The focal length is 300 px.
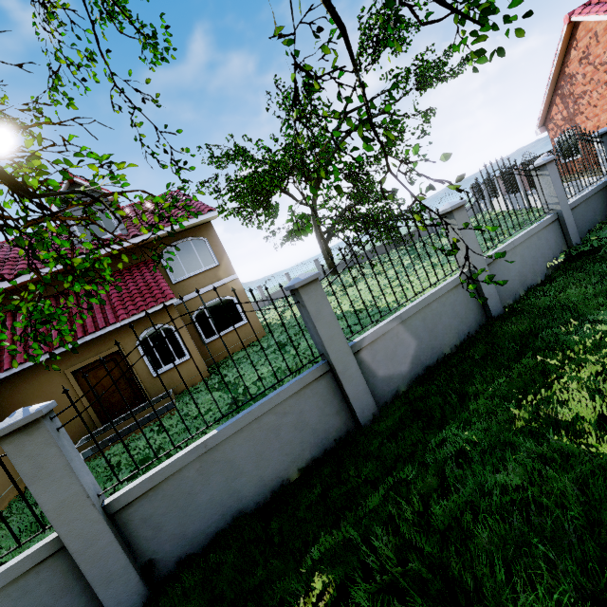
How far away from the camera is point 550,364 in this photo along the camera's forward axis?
160 inches

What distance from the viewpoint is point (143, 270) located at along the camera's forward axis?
40.7 ft

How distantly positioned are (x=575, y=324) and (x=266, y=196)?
26.2 meters

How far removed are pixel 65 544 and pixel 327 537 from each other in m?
2.77

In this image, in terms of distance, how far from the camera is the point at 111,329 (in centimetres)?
1027

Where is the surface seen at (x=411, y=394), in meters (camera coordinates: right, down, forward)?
(1.79, 1.50, 5.04)

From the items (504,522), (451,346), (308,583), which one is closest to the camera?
(504,522)

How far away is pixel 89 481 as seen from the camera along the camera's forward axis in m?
3.49

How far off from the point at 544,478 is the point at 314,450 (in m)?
2.79

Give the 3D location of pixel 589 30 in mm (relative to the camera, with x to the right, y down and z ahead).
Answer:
(11056, -10543, 11734)

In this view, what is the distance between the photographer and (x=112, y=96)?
241 inches

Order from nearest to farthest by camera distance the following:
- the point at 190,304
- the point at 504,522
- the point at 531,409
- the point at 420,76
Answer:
the point at 504,522 → the point at 531,409 → the point at 190,304 → the point at 420,76

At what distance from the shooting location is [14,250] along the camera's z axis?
13.0 m

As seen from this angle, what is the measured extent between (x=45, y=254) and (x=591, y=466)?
6.08 metres

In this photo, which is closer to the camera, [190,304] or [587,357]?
[587,357]

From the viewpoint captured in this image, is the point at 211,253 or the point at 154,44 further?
the point at 211,253

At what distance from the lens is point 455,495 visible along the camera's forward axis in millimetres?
2865

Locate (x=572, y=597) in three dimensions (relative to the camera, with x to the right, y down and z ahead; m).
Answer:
(1.76, 1.92, 1.98)

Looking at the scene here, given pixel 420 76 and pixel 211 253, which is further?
pixel 420 76

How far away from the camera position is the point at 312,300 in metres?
4.58

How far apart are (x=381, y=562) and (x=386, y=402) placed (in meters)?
2.52

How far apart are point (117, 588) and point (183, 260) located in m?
11.9

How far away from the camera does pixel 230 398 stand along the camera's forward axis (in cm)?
848
